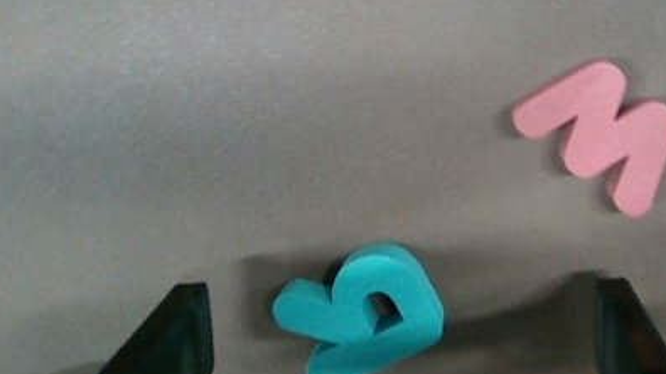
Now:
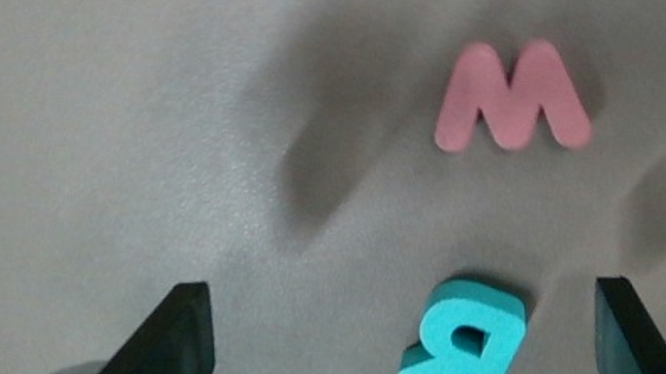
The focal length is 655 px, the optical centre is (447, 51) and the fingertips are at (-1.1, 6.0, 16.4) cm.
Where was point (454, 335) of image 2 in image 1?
[369, 296]
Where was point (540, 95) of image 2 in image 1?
[635, 147]
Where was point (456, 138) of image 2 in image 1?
[535, 125]
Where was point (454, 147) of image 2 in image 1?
[528, 131]
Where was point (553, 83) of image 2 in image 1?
[654, 146]
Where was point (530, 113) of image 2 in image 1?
[613, 156]
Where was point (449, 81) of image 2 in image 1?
[570, 74]
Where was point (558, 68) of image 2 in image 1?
out of view
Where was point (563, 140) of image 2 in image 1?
[621, 200]
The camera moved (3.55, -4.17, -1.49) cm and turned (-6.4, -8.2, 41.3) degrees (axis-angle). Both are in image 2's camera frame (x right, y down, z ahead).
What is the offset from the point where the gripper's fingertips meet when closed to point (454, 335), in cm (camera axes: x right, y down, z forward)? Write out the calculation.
In image 1: (369, 296)
Lens distortion: small
Corrected for the turn = (369, 296) rotated by (6.4, 8.2, -41.3) degrees = (608, 182)
Shift in x = 608 - 454 = 154 px
Pixels from centre = 608 - 447 = 161 px
Depth = (focal length * move right - pixels from centre * move ahead) / shift = (655 * 3.55 - 161 * (-1.49)) / 154 = (2325.25 - (-239.89)) / 154 = 2565.14 / 154 = 16.7 cm
Right of the camera = (x - centre x) * depth / focal length = (454 - 447) * 16.7 / 655 = 0.2 cm
Down from the camera = (y - centre y) * depth / focal length = (335 - 51) * 16.7 / 655 = 7.2 cm
From the fingertips = (right, down, depth) - fingertips = (0.2, 7.2, 16.7) - (-1.1, 6.0, 16.4) = (1.3, 1.2, 0.3) cm
If I closed now, would that point be between the fingertips? maybe
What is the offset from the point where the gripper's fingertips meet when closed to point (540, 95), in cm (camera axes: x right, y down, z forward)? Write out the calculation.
In image 1: (635, 147)
Lens distortion: small
Corrected for the turn = (635, 147) rotated by (6.4, 8.2, -41.3) degrees = (726, -107)
Shift in y = -107 - 95 = -202 px
Pixels from centre = -107 - 51 = -158 px
Depth = (focal length * move down - pixels from centre * move ahead) / shift = (655 * (-4.17) - (-158) * (-1.49)) / (-202) = (-2731.35 - 235.42) / (-202) = -2966.77 / (-202) = 14.7 cm
Right of the camera = (x - centre x) * depth / focal length = (540 - 447) * 14.7 / 655 = 2.1 cm
Down from the camera = (y - centre y) * depth / focal length = (95 - 51) * 14.7 / 655 = 1.0 cm
From the fingertips = (right, down, depth) - fingertips = (2.1, 1.0, 14.7) - (-1.1, 6.0, 16.4) = (3.2, -5.0, -1.7) cm
If I closed now, would that point be between the fingertips? no
